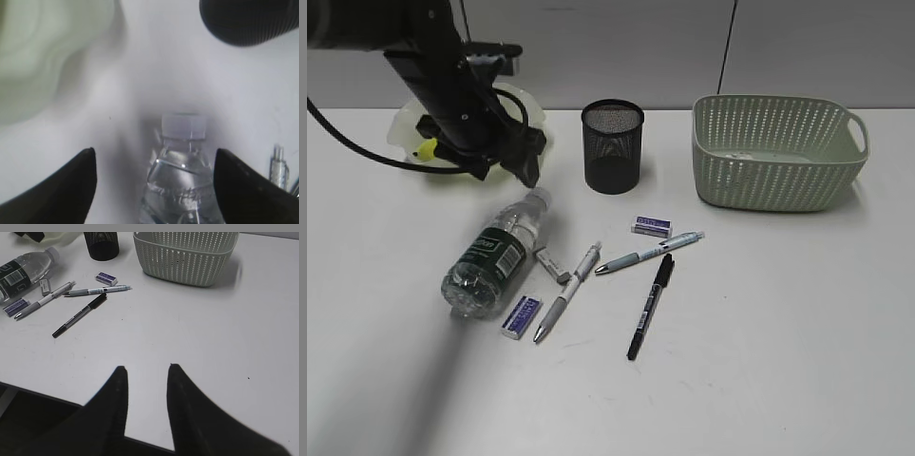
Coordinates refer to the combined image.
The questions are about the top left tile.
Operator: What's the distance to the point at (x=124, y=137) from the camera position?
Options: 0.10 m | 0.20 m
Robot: 0.20 m
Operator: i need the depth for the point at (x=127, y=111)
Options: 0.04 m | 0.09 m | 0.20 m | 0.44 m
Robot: 0.20 m
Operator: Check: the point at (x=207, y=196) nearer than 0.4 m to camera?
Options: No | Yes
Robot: Yes
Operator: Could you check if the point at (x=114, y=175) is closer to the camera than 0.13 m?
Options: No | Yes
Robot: No
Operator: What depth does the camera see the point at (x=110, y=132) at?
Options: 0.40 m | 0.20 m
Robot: 0.20 m
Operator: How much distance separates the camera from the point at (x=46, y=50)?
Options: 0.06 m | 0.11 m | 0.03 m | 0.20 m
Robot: 0.20 m
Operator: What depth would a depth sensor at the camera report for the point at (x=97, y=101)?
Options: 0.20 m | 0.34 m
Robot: 0.20 m
